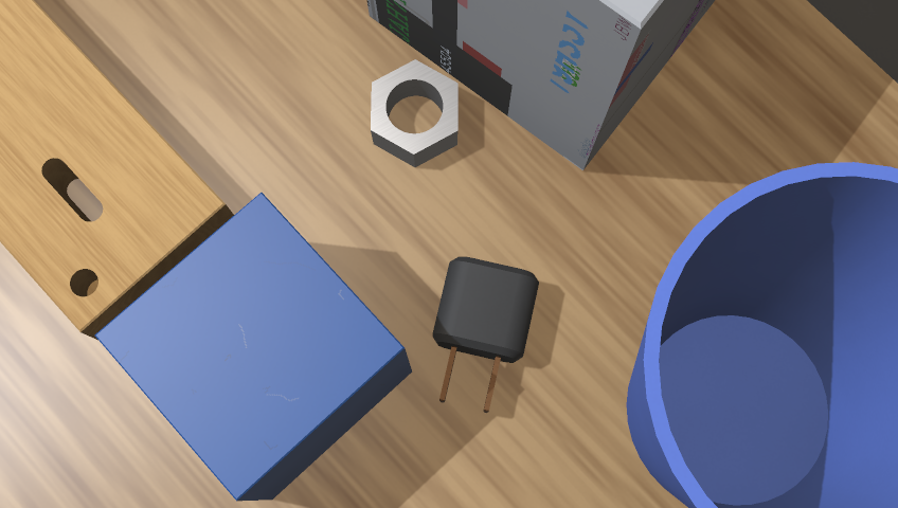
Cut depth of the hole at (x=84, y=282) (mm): 15 millimeters
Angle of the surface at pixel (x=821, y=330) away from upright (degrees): 7°
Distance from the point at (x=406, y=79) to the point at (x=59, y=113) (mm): 100 millimeters
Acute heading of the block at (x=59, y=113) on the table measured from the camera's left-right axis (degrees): 46°
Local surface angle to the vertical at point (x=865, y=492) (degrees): 7°
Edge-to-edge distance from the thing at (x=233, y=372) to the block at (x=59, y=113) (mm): 14 millimeters
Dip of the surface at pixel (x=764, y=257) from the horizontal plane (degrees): 83°
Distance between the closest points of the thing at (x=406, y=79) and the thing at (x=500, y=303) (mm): 33 millimeters
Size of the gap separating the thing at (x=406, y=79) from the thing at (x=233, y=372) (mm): 38 millimeters
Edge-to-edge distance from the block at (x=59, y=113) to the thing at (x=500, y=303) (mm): 65 millimeters
